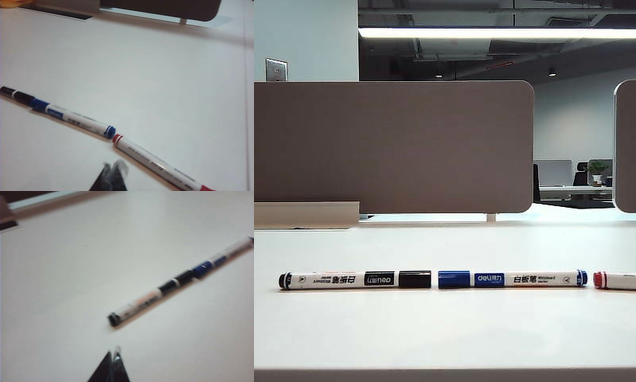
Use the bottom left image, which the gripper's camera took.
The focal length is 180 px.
Operator: Tell me how much farther the gripper must advance to line up with the black-capped marker seen at (153,298).
Robot: 13.7 centimetres
Operator: Does aligning the hand with the black-capped marker seen at (153,298) involve moving right? True or false?
Robot: true
